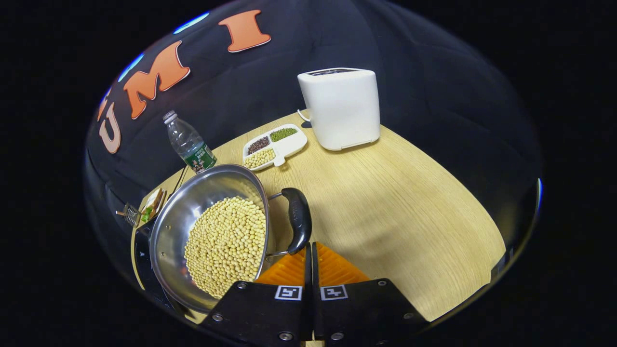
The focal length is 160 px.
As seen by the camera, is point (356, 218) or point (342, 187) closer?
point (356, 218)

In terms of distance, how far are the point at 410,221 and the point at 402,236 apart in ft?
0.080

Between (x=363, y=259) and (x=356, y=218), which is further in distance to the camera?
(x=356, y=218)

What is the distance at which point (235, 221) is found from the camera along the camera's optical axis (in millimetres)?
221

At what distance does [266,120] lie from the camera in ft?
1.869

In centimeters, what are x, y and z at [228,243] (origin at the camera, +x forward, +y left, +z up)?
(19.2, 12.2, -11.4)

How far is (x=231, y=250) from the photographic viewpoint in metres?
0.182

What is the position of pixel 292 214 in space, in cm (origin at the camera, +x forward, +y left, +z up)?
(12.9, 1.4, -3.6)

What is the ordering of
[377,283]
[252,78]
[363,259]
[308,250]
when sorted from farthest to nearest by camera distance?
1. [252,78]
2. [363,259]
3. [308,250]
4. [377,283]

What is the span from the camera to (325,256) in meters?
0.111

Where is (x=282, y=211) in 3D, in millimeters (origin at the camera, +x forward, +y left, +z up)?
(221, 39, -56)

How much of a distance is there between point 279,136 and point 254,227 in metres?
0.259

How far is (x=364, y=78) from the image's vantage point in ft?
0.560

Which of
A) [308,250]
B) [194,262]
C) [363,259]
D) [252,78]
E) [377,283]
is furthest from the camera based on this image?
[252,78]

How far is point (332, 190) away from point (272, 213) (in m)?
0.098

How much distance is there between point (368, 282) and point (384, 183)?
169 millimetres

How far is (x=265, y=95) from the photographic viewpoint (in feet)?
1.624

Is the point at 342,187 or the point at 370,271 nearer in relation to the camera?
the point at 370,271

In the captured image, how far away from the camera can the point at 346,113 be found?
0.215 metres

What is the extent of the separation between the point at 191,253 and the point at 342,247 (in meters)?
0.268

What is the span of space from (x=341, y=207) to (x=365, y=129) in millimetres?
152

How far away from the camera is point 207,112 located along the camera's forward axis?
1.436 feet

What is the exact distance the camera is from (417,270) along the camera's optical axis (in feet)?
0.343
